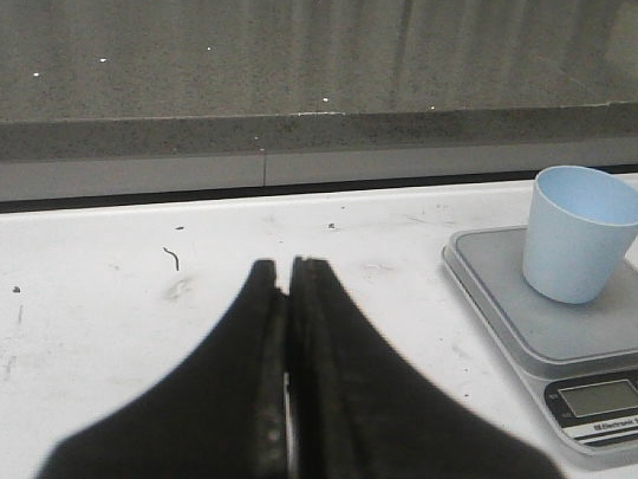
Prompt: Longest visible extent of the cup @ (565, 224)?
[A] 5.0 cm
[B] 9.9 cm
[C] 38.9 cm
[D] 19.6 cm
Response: B

